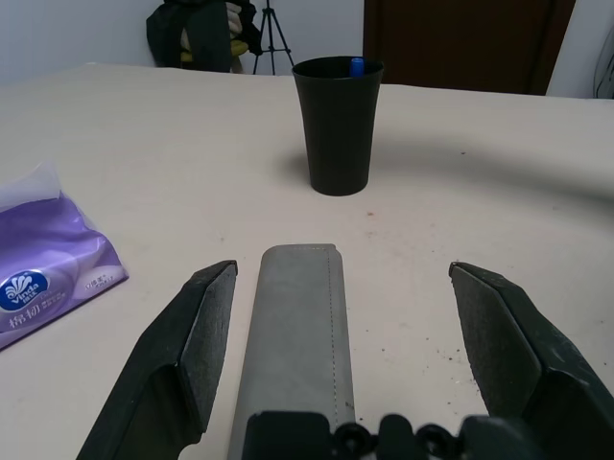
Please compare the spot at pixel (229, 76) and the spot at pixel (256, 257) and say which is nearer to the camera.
the spot at pixel (256, 257)

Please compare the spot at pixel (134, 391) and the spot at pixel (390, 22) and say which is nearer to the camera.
the spot at pixel (134, 391)

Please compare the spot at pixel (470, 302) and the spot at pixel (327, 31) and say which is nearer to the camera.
the spot at pixel (470, 302)

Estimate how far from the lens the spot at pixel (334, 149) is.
33.9 cm

